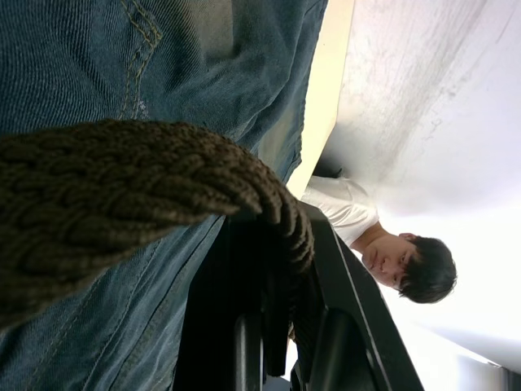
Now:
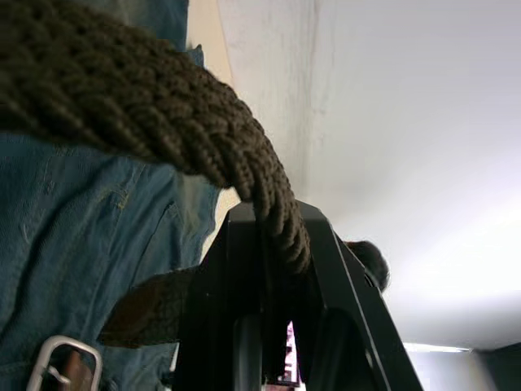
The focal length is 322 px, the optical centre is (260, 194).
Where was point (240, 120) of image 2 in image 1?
on the gripper
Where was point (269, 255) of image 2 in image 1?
on the gripper
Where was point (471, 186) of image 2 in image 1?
out of view
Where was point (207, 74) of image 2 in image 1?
on the gripper
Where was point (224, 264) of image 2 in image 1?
on the gripper
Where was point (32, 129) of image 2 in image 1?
on the gripper
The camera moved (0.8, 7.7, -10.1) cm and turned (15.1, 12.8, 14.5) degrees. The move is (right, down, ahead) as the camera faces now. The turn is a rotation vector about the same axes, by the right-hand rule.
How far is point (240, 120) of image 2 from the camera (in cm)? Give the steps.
In image 1: it moves with the camera, so can't triangulate
Depth ≈ 6.1 cm
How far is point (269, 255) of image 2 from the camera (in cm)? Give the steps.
In image 1: it moves with the camera, so can't triangulate
Depth ≈ 6.6 cm
